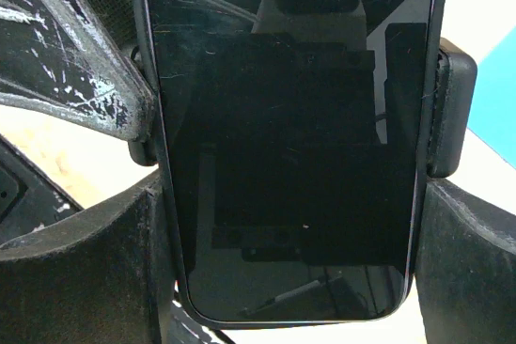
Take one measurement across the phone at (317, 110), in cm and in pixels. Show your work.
True size ≈ 6.9 cm
Edge pixels: (162, 110), (432, 110)
Size in pixels = 432 - 162 = 270 px
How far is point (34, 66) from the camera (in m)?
0.099
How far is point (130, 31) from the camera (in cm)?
12.0
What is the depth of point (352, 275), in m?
0.121
